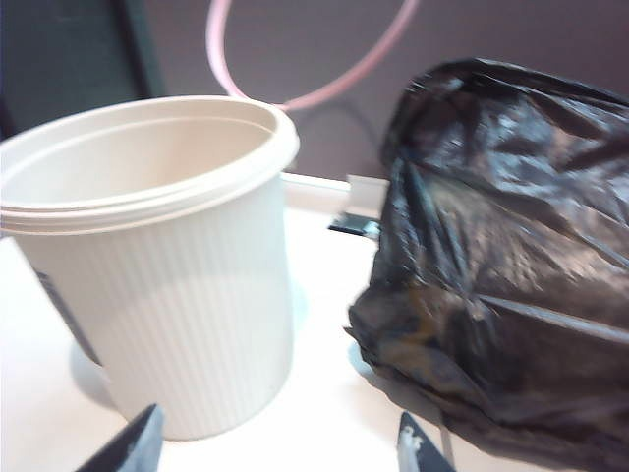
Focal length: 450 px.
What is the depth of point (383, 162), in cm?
53.9
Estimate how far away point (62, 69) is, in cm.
287.2
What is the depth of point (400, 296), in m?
0.382
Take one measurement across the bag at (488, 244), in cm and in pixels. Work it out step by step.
Physical span ≈ 33.6 cm
Edge pixels: (488, 61), (488, 439)
Span in the image = 439 - 61 = 378 px
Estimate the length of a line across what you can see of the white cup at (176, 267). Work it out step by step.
Physical span ≈ 18.9 cm
Edge pixels: (33, 267), (286, 267)
Span in the image = 286 - 33 = 253 px
